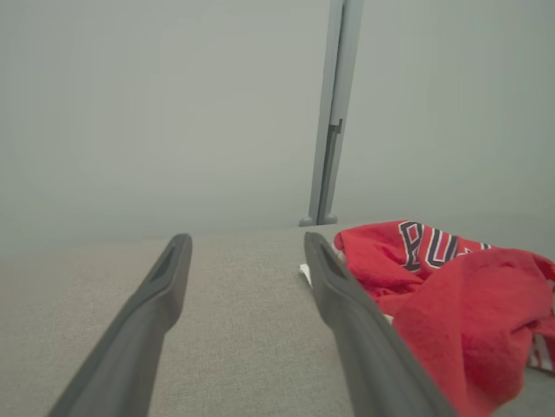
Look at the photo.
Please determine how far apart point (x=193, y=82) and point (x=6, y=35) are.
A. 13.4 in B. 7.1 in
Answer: A
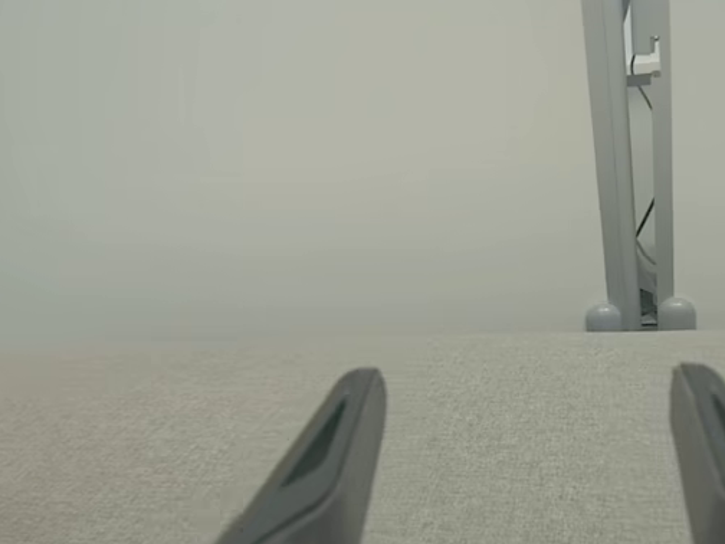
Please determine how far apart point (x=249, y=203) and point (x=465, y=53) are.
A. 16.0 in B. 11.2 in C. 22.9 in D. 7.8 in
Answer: B
